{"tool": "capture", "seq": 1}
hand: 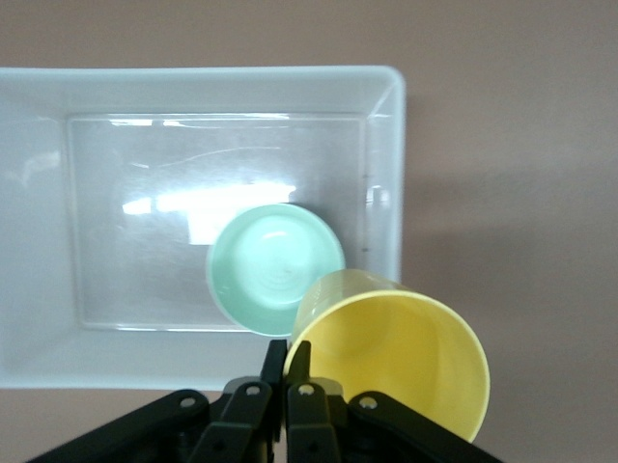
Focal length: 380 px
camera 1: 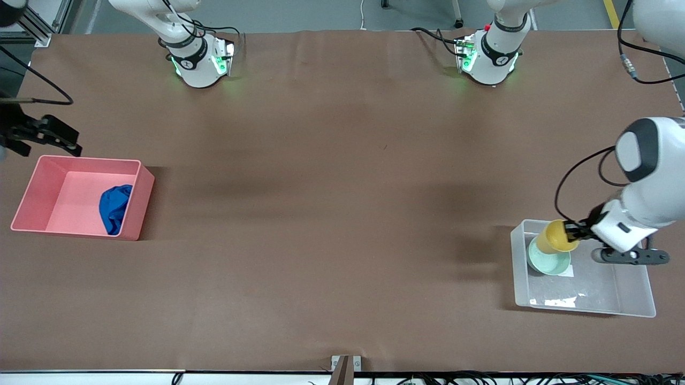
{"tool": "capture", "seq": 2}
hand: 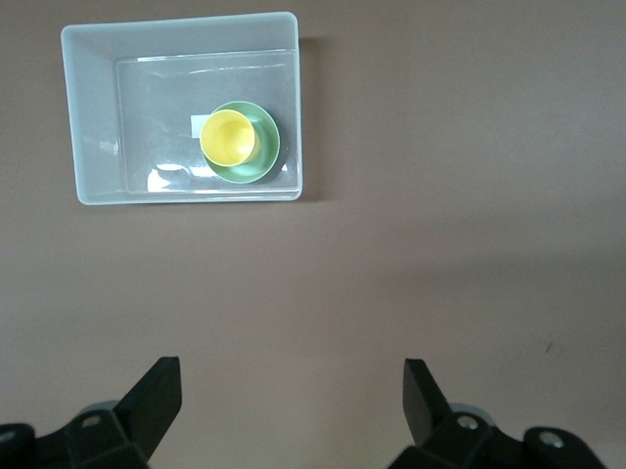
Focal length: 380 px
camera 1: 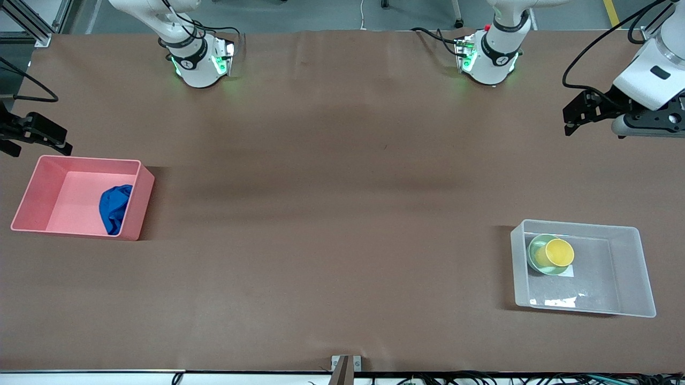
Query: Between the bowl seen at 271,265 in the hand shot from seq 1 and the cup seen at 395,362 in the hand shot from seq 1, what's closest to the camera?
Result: the cup
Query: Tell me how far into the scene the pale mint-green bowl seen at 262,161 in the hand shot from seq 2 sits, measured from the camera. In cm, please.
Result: roughly 55.1 centimetres
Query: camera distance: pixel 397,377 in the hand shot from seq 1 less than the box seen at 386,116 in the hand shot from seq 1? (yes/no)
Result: yes
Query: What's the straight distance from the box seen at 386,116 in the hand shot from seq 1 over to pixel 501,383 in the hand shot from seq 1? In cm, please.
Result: roughly 29.8 centimetres
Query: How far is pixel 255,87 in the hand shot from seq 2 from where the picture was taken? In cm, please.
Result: roughly 59.1 centimetres
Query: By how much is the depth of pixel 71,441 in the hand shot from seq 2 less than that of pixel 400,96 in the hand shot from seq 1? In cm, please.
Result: 16.2 centimetres
